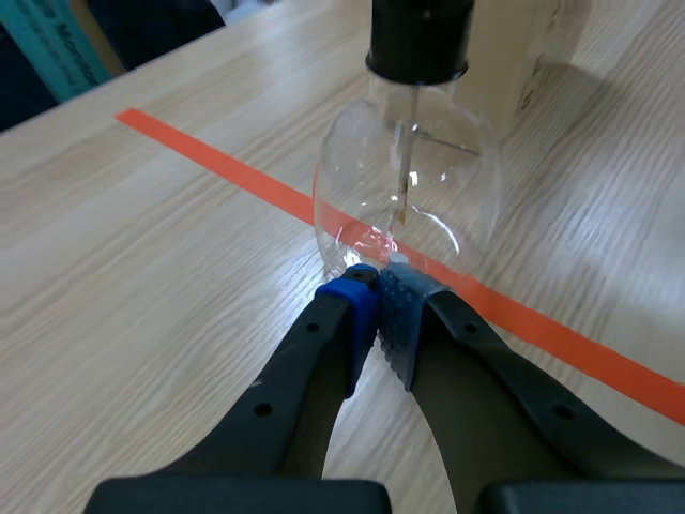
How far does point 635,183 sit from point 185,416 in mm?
310

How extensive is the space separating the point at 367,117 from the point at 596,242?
16.7 centimetres

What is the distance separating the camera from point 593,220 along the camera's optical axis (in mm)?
263

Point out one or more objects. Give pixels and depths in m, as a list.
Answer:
- inner rod (406, 161): 0.175 m

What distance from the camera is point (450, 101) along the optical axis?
0.553 ft

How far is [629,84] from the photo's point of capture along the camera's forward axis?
0.360 meters

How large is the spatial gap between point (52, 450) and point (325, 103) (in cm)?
30.7

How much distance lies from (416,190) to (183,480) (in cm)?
16.1

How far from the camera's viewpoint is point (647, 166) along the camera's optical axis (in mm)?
291

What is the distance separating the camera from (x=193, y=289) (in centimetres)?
24.5

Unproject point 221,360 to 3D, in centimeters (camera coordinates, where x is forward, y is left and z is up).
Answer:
(21.5, 6.4, -4.8)

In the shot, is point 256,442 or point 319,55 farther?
point 319,55

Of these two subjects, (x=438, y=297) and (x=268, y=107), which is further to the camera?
(x=268, y=107)

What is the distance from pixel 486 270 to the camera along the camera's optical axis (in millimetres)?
242

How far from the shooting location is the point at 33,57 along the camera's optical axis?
41.4cm

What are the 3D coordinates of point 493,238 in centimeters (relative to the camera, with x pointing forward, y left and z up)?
(25.8, -9.0, 1.7)

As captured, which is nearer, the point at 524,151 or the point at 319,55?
the point at 524,151

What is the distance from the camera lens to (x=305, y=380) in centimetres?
7.9
